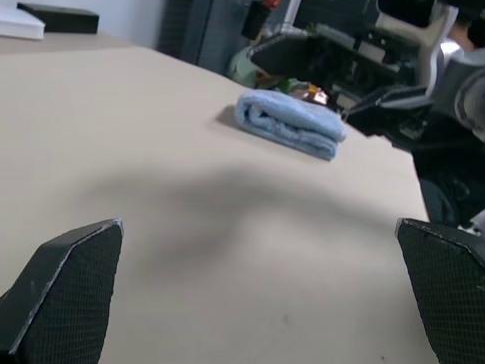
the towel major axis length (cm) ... 14.9
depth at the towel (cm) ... 53.0
